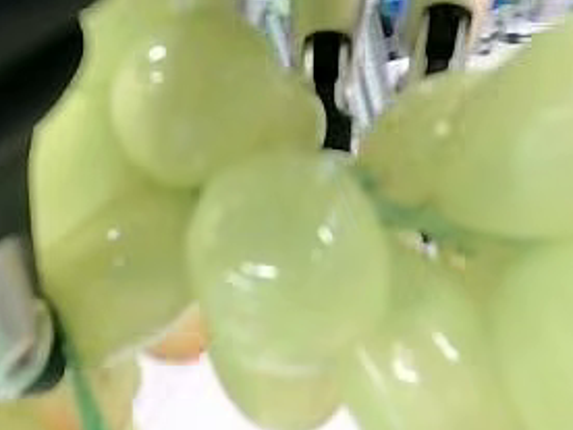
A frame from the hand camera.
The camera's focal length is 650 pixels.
How far apart are the spot at pixel (x=549, y=416) and the spot at pixel (x=513, y=109) in real space, point to point?

The segment joining the spot at pixel (x=549, y=416) and the spot at pixel (x=513, y=109) has a length of 43 mm.

Find the distance between the spot at pixel (x=549, y=416) and the camera.

Relative to the camera, the spot at pixel (x=549, y=416) sits at a depth of 92 mm.

Compute the depth of the spot at pixel (x=113, y=94) in camera coordinates.

From where the picture was taken, the spot at pixel (x=113, y=94) is about 117 mm away.

Judging from the image, how far is the spot at pixel (x=202, y=59) from the spot at pixel (x=183, y=36)?

Between the spot at pixel (x=202, y=59) and the spot at pixel (x=183, y=36), the distance is 5 mm.

distance camera the spot at pixel (x=202, y=59)

The estimated depth of the spot at pixel (x=202, y=59) from the camera is 114 mm.

